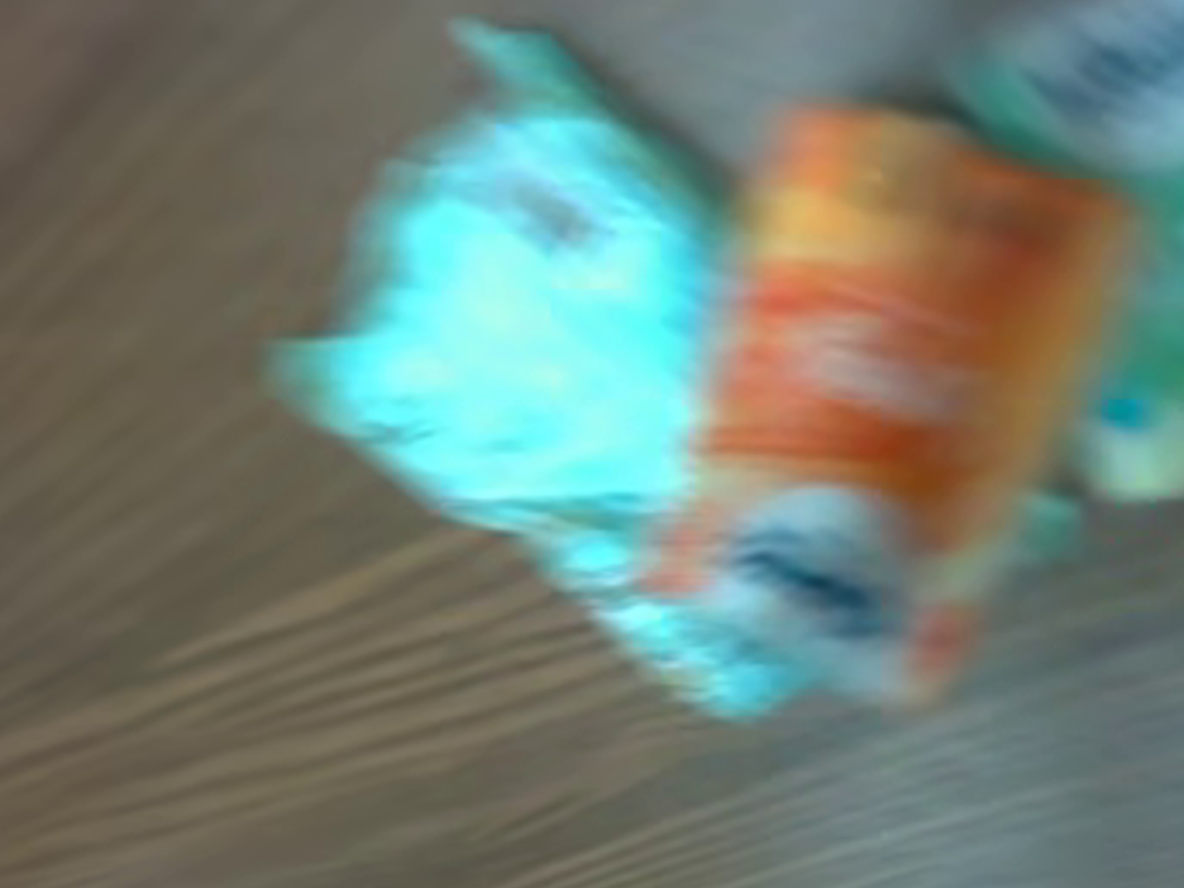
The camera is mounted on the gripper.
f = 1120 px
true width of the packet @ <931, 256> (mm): 50
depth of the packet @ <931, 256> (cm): 15.2
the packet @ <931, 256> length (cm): 7.6
